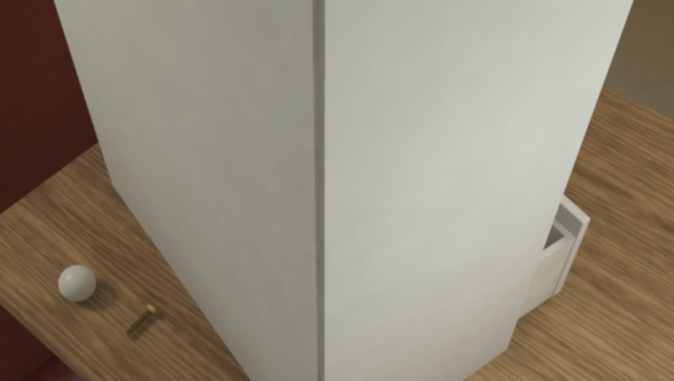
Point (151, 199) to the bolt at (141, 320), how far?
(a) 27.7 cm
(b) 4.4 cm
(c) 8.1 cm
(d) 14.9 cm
d
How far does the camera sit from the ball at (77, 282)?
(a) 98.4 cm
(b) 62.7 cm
a
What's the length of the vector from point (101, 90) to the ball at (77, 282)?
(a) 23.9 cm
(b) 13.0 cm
a
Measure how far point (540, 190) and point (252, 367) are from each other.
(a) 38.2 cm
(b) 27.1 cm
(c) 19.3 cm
a
